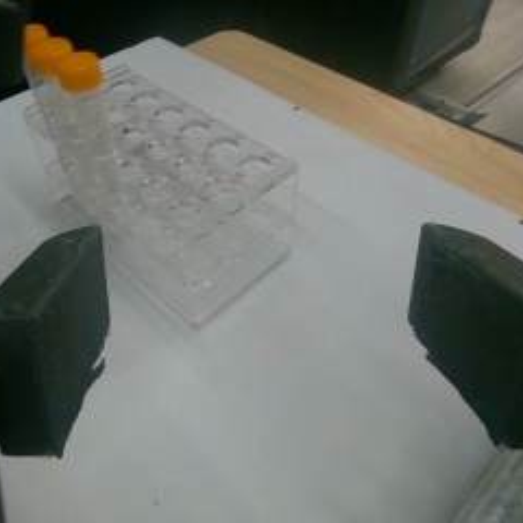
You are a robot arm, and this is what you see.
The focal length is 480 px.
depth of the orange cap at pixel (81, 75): 22.1 centimetres.
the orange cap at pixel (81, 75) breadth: 2.1 centimetres.
